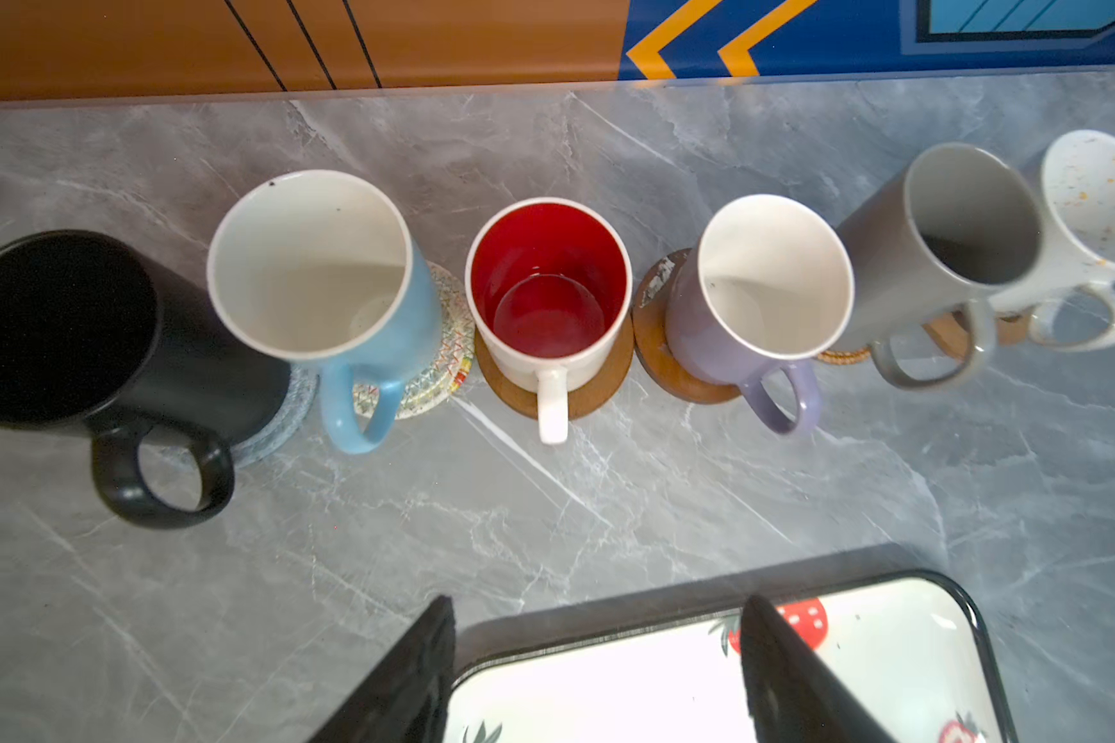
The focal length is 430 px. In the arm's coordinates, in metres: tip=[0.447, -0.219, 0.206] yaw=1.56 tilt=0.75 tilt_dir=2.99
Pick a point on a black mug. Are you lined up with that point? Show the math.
Black mug: at (199, 373)
Where the gripper would land if lowered straight down: (558, 547)
Offset right in the image ≈ -0.173 m
Offset up in the image ≈ 0.081 m
Image right, in the arm's axes = (cos(yaw), sin(yaw)) = (cos(1.56), sin(1.56)) = (0.011, 1.000)
Image up, in the arm's axes = (-sin(yaw), cos(yaw)) = (-1.000, 0.011)
Move = offset right × image right + offset up × image up = -0.173 × (0.011, 1.000) + 0.081 × (-1.000, 0.011) = (-0.083, -0.172) m
Target = tip + move = (0.447, -0.219) + (-0.083, -0.172) = (0.364, -0.391) m
Distance to move = √((-0.083)² + (-0.172)²) = 0.191 m
Lined up (within 0.02 m)? 0.191 ≥ 0.02, so no
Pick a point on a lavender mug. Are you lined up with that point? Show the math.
Lavender mug: at (693, 326)
Where the gripper would land if lowered straight down: (558, 547)
Offset right in the image ≈ 0.071 m
Offset up in the image ≈ 0.114 m
Image right, in the arm's axes = (cos(yaw), sin(yaw)) = (cos(1.56), sin(1.56)) = (0.011, 1.000)
Image up, in the arm's axes = (-sin(yaw), cos(yaw)) = (-1.000, 0.011)
Move = offset right × image right + offset up × image up = 0.071 × (0.011, 1.000) + 0.114 × (-1.000, 0.011) = (-0.113, 0.072) m
Target = tip + move = (0.447, -0.219) + (-0.113, 0.072) = (0.334, -0.147) m
Distance to move = √((-0.113)² + 0.072²) = 0.134 m
Lined up (within 0.02 m)? 0.134 ≥ 0.02, so no
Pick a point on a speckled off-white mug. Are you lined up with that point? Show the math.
Speckled off-white mug: at (1106, 193)
Where the gripper would land if lowered straight down: (558, 547)
Offset right in the image ≈ 0.359 m
Offset up in the image ≈ 0.208 m
Image right, in the arm's axes = (cos(yaw), sin(yaw)) = (cos(1.56), sin(1.56)) = (0.011, 1.000)
Image up, in the arm's axes = (-sin(yaw), cos(yaw)) = (-1.000, 0.011)
Move = offset right × image right + offset up × image up = 0.359 × (0.011, 1.000) + 0.208 × (-1.000, 0.011) = (-0.204, 0.361) m
Target = tip + move = (0.447, -0.219) + (-0.204, 0.361) = (0.243, 0.142) m
Distance to move = √((-0.204)² + 0.361²) = 0.415 m
Lined up (within 0.02 m)? 0.415 ≥ 0.02, so no
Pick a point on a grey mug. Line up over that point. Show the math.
Grey mug: at (878, 266)
Where the gripper would land if lowered straight down: (558, 547)
Offset right in the image ≈ 0.169 m
Offset up in the image ≈ 0.141 m
Image right, in the arm's axes = (cos(yaw), sin(yaw)) = (cos(1.56), sin(1.56)) = (0.011, 1.000)
Image up, in the arm's axes = (-sin(yaw), cos(yaw)) = (-1.000, 0.011)
Move = offset right × image right + offset up × image up = 0.169 × (0.011, 1.000) + 0.141 × (-1.000, 0.011) = (-0.139, 0.171) m
Target = tip + move = (0.447, -0.219) + (-0.139, 0.171) = (0.308, -0.048) m
Distance to move = √((-0.139)² + 0.171²) = 0.220 m
Lined up before the move (within 0.02 m)? 0.220 ≥ 0.02, so no
